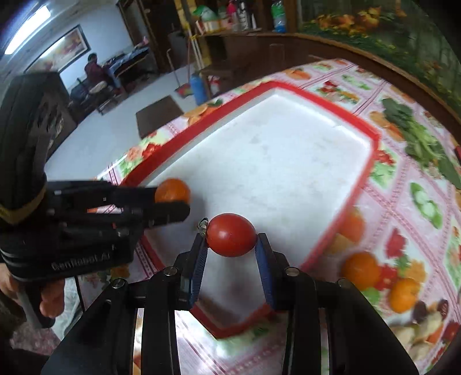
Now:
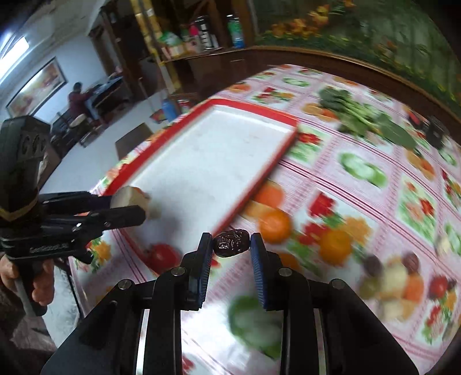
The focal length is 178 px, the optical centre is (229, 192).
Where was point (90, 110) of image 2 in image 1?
[112, 78]
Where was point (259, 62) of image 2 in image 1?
[299, 51]
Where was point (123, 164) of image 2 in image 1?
[149, 144]
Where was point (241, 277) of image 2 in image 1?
hidden
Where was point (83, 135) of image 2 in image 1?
[102, 102]
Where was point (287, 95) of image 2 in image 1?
[351, 96]
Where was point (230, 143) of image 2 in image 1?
[300, 142]
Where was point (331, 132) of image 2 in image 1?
[401, 154]
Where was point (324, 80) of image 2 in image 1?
[382, 88]
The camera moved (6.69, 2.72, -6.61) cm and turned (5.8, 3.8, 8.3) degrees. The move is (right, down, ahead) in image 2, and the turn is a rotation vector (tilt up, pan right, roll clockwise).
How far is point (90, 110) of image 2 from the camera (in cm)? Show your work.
Match in image 1: (112, 78)
Lens distortion: too large to triangulate
Depth by eye ~ 230.7 cm
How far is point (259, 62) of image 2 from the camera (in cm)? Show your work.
Match in image 1: (299, 51)
Lens distortion: too large to triangulate
Depth by eye ~ 110.5 cm
